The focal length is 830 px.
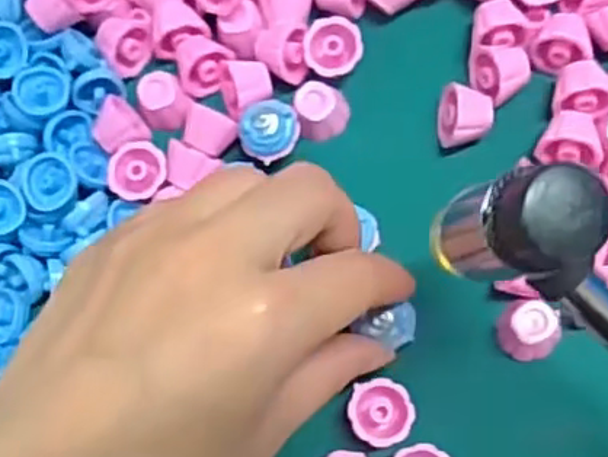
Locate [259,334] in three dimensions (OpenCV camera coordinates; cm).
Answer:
(-1.0, 2.5, 19.1)

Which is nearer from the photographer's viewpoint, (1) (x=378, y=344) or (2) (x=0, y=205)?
(1) (x=378, y=344)

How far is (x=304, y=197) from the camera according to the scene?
215mm

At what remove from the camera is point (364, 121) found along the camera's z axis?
0.976 feet

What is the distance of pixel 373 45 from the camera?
1.001ft

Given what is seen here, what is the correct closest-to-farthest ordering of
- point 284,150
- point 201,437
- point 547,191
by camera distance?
point 547,191 < point 201,437 < point 284,150

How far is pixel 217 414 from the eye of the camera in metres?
0.19

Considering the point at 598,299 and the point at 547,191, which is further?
the point at 598,299

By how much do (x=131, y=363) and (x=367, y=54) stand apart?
0.16 meters

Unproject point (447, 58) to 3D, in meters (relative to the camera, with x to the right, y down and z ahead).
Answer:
(0.051, -0.060, 0.299)

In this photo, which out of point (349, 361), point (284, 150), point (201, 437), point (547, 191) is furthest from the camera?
point (284, 150)

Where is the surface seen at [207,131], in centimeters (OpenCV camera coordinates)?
(-3.4, -3.3, 28.9)

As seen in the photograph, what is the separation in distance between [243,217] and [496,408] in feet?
0.40

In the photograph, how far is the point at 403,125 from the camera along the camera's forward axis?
0.30m

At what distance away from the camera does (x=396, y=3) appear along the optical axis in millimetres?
296

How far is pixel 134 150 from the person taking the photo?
291 mm

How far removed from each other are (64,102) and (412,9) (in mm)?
130

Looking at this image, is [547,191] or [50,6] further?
[50,6]

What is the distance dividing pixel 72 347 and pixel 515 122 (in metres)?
0.17

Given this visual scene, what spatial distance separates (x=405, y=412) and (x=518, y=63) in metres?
0.12

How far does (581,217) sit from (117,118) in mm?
175

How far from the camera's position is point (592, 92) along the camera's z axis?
0.912 ft

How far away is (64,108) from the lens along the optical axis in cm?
29.7
